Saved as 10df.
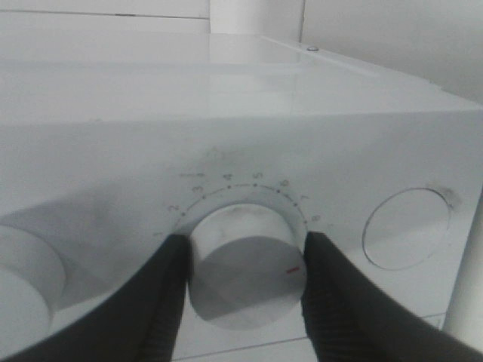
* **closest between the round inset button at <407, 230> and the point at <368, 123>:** the point at <368, 123>
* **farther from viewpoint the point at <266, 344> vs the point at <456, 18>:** the point at <456, 18>
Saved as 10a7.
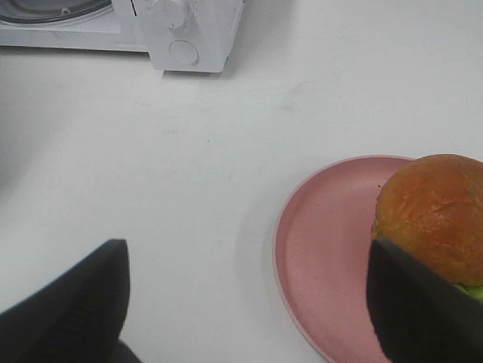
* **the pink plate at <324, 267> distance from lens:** 0.367 meters
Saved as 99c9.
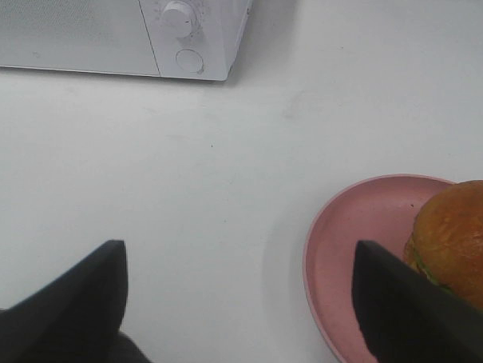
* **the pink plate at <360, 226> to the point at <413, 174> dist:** 0.095 meters
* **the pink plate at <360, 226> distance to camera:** 0.395 meters
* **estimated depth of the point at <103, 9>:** 0.466 meters
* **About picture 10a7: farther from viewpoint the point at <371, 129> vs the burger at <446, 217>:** the point at <371, 129>
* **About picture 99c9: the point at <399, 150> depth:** 0.453 meters
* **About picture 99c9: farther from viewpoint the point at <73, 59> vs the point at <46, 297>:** the point at <73, 59>
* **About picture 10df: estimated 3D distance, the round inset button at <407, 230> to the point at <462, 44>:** 0.092 meters
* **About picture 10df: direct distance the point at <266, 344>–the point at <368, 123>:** 0.094 meters
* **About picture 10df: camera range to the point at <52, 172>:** 0.107 meters
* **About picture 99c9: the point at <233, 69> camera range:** 0.560 meters
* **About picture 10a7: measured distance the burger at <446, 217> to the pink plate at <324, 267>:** 0.118 meters
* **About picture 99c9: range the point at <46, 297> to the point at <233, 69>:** 0.511 meters
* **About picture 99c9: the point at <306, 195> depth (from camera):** 0.424 meters
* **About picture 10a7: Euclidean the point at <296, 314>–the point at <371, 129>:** 0.230 meters
